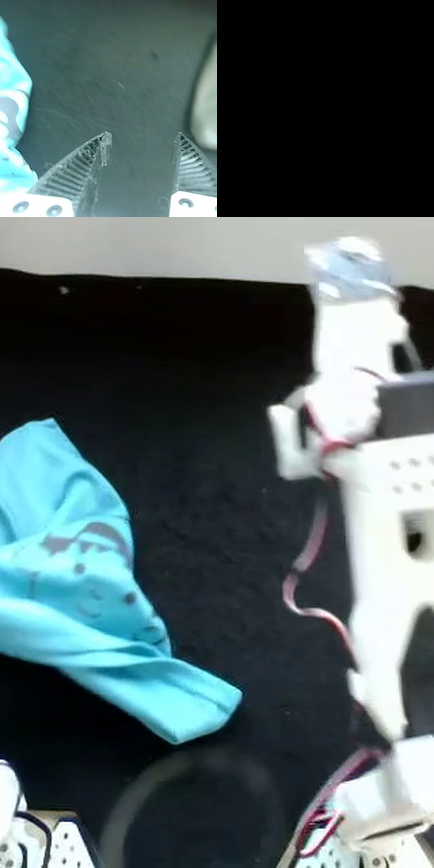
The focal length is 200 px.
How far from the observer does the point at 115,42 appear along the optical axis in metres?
0.28

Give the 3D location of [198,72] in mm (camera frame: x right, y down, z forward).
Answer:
(122, -49, 273)

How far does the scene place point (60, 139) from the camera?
0.29 metres

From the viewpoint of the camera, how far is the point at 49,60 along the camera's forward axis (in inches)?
11.44

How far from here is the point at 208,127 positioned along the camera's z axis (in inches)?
9.72

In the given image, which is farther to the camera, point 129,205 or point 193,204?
point 129,205

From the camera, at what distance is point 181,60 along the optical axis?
10.87 inches

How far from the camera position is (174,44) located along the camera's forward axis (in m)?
0.28

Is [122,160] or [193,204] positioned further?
[122,160]

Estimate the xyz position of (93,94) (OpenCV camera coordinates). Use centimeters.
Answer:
(-2.2, -2.0, 28.6)

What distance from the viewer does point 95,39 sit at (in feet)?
0.94

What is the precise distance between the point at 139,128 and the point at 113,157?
0.05 m

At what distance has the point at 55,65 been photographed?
29.0 centimetres

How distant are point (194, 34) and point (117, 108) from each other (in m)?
0.14

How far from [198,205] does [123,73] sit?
226 mm

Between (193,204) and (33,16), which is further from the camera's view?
(33,16)

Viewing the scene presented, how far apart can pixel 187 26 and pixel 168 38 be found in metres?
0.03

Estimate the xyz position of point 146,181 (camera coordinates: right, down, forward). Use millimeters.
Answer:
(51, 98, 279)

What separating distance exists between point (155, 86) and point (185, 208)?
22.1cm

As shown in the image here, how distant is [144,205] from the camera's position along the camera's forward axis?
27.9 centimetres

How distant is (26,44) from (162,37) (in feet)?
0.63
